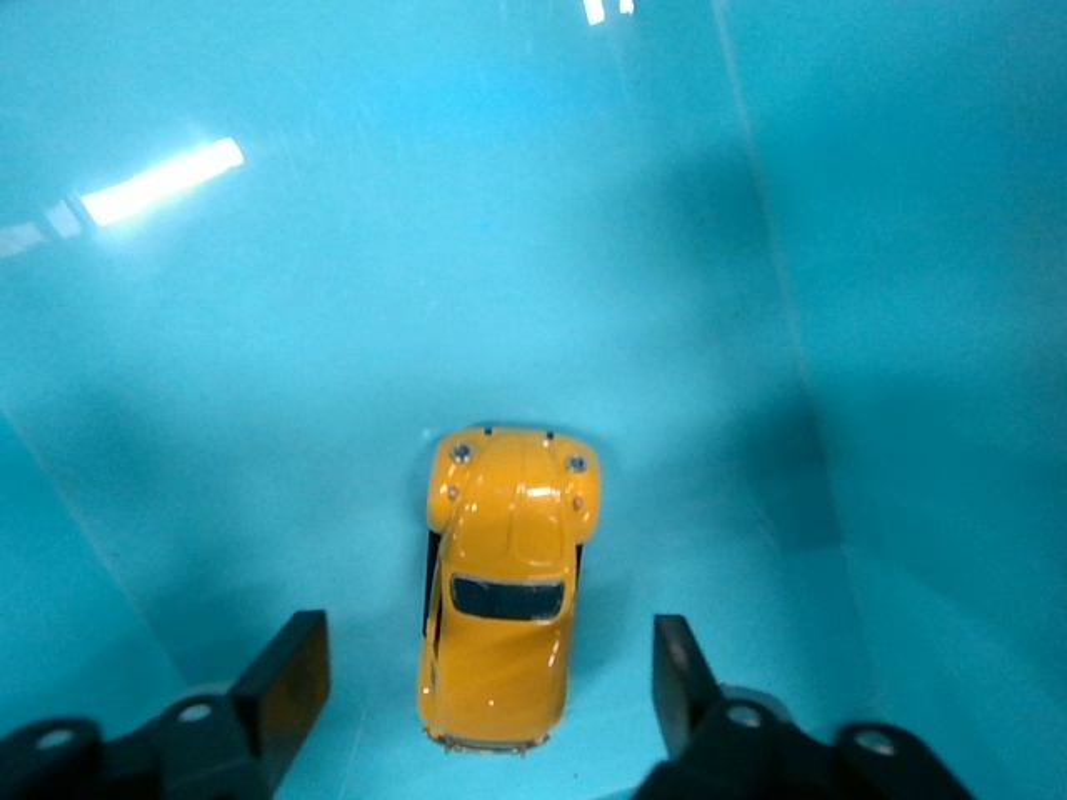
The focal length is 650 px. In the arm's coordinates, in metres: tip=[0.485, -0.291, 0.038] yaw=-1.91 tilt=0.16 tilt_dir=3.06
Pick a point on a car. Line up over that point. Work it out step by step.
Car: at (512, 499)
Going straight down, the gripper lands at: (495, 628)
Offset right in the image ≈ 0.004 m
Offset up in the image ≈ 0.032 m
Image right, in the arm's axes = (cos(yaw), sin(yaw)) = (cos(-1.91), sin(-1.91)) = (-0.333, -0.943)
Image up, in the arm's axes = (-sin(yaw), cos(yaw)) = (0.943, -0.333)
Move = offset right × image right + offset up × image up = 0.004 × (-0.333, -0.943) + 0.032 × (0.943, -0.333) = (0.029, -0.014) m
Goal = tip + move = (0.485, -0.291) + (0.029, -0.014) = (0.514, -0.305) m
Length of the move = √(0.029² + (-0.014)²) = 0.032 m
Lined up before the move (within 0.02 m)? 0.032 ≥ 0.02, so no
